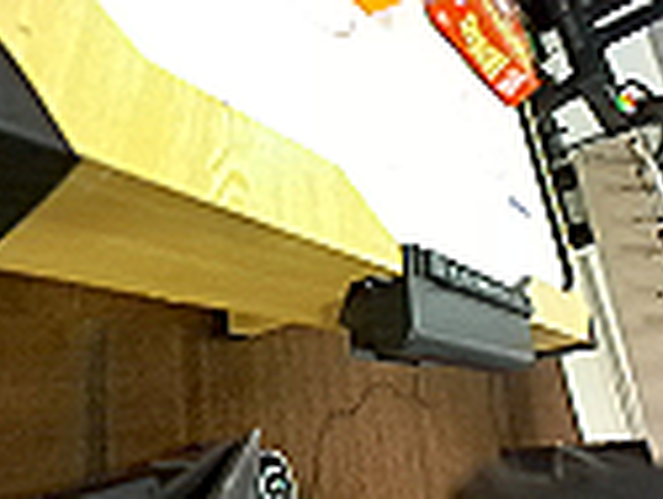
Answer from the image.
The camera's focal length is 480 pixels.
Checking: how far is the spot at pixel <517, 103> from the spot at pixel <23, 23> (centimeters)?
Approximately 75.4 cm
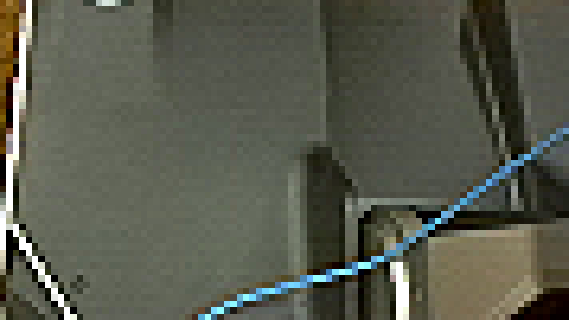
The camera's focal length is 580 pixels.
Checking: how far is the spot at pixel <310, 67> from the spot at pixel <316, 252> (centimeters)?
Approximately 15.4 cm
